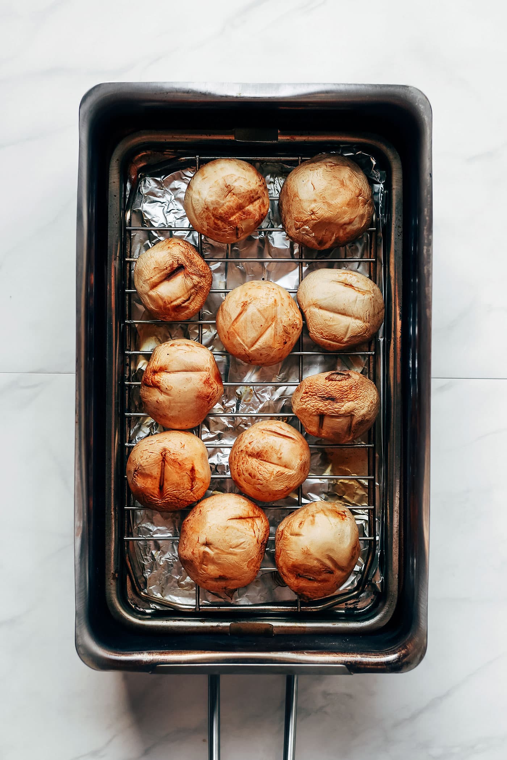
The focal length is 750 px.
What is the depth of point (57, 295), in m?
0.44
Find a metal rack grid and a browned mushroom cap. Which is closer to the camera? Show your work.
Metal rack grid: pixel (197, 431), depth: about 41.7 cm
Browned mushroom cap: pixel (317, 549), depth: about 37.8 cm
Compare the depths: 37.8 < 41.7
Closer: browned mushroom cap
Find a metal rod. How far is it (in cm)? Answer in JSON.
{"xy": [178, 536], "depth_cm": 41.2}
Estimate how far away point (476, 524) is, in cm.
43.8
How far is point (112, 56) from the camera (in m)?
0.43
